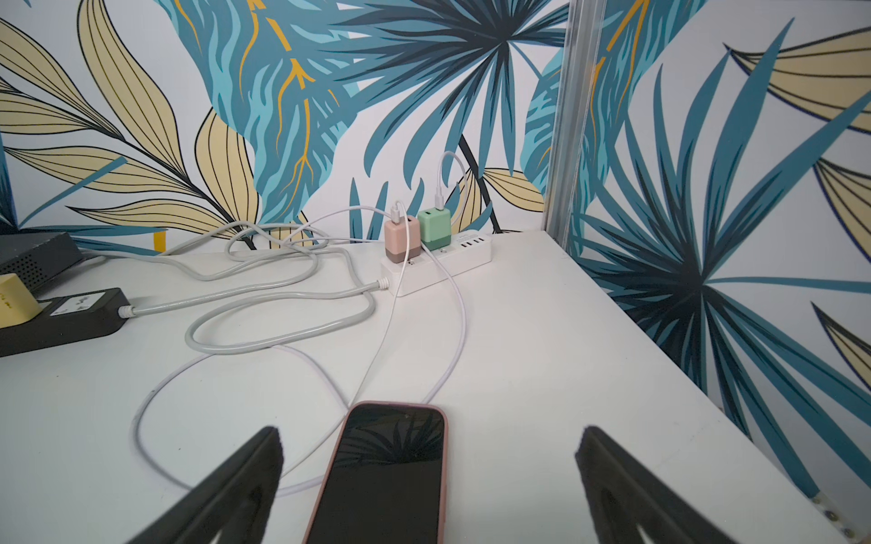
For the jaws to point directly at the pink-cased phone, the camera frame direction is down.
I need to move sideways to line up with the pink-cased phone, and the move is 2.6 cm to the left.
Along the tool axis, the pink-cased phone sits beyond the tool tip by 6.0 cm.
